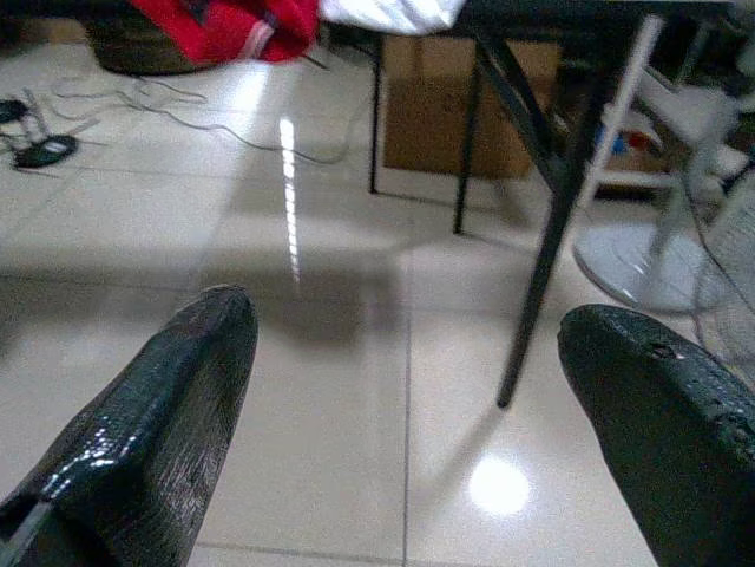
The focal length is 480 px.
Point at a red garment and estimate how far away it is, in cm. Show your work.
Position in the image: (274, 30)
Endpoints: (164, 31), (315, 31)
Apparent span = 315 - 164 = 151 px
Actual span ≈ 13.3 cm
Distance = focal length · actual span / apparent span = 480 · 13.3 / 151 = 42.3 cm
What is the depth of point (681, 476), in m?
0.068
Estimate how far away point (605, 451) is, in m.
0.090
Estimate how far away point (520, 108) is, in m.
0.699
